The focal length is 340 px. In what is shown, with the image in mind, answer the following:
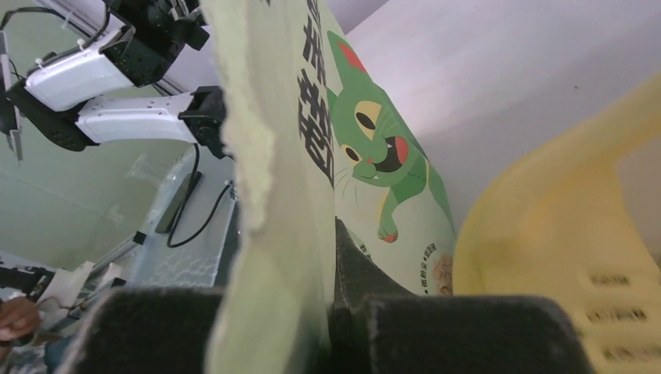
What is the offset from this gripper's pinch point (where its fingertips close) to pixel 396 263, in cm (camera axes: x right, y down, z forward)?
(3.8, 2.7, 4.3)

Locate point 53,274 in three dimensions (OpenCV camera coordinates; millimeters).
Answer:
(-762, 238, 905)

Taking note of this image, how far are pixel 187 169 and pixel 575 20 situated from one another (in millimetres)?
842

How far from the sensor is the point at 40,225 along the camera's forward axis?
1.48 meters

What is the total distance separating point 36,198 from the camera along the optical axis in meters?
1.40

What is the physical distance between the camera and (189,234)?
0.64 meters

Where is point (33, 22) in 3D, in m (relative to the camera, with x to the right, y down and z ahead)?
(-0.620, -0.340, 0.691)

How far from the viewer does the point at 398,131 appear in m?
0.24

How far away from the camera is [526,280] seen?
13.0 cm

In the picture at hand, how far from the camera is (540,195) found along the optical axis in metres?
0.14

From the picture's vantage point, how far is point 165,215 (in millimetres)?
778

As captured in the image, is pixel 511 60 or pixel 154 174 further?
pixel 154 174

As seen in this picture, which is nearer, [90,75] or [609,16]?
[609,16]

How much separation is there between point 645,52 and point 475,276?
230 mm

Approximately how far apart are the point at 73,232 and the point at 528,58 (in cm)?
187.7

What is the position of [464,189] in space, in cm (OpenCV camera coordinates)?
(11.2, 0.2, 28.6)

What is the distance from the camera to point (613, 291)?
11.4 centimetres

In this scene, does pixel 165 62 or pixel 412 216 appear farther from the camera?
pixel 165 62

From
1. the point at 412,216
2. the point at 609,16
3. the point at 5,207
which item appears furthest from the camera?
the point at 5,207

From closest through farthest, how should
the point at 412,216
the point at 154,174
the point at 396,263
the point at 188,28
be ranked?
1. the point at 396,263
2. the point at 412,216
3. the point at 188,28
4. the point at 154,174

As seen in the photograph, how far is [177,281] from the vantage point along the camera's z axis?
22.17 inches

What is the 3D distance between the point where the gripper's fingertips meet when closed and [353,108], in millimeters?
87

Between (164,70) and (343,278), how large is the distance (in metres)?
0.42

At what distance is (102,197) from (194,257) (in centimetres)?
118.0

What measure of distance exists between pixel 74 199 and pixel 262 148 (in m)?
1.77

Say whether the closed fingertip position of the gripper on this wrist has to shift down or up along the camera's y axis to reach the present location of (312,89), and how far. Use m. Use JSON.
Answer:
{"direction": "up", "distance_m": 0.047}

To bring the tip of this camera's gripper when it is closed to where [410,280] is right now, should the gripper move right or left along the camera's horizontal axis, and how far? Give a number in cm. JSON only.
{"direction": "right", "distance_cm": 4.7}
